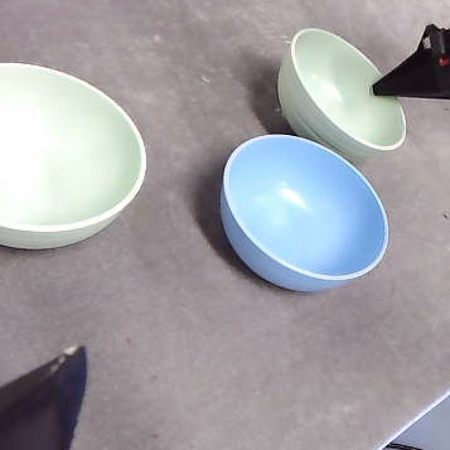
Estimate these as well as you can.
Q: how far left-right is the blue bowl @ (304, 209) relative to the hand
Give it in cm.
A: right 2.0 centimetres
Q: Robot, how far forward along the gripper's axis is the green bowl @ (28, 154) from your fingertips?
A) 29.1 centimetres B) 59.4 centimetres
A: A) 29.1 centimetres
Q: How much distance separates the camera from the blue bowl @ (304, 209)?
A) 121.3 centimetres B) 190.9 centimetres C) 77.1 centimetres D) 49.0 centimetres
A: D) 49.0 centimetres
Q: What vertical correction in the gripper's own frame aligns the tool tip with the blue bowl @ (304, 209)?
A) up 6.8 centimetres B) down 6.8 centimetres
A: B) down 6.8 centimetres
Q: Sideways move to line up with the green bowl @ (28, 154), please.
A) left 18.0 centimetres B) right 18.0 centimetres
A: A) left 18.0 centimetres
